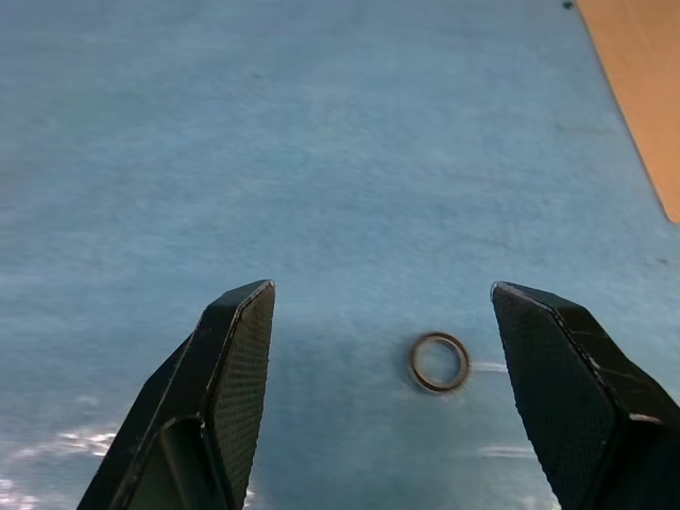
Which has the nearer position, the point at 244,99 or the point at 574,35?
the point at 244,99

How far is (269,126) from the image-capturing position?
7.41 inches

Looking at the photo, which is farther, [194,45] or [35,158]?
[194,45]

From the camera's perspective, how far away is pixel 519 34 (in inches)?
9.31

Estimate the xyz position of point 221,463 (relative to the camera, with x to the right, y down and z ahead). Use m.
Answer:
(-0.018, 0.032, 0.065)

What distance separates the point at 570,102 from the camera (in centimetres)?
20.9

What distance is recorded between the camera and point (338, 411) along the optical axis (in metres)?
0.129

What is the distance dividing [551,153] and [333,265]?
11.7cm

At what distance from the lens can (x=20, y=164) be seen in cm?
17.0

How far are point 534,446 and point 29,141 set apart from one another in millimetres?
211

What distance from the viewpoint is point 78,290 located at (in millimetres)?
144

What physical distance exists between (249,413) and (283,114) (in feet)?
0.489

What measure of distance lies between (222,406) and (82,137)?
163 millimetres

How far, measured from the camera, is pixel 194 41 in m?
0.216

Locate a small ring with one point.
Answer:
(440,360)

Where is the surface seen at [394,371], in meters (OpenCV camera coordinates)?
(0.020, 0.037, 0.137)

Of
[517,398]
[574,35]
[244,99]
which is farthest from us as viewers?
[574,35]

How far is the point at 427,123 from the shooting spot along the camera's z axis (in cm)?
19.5
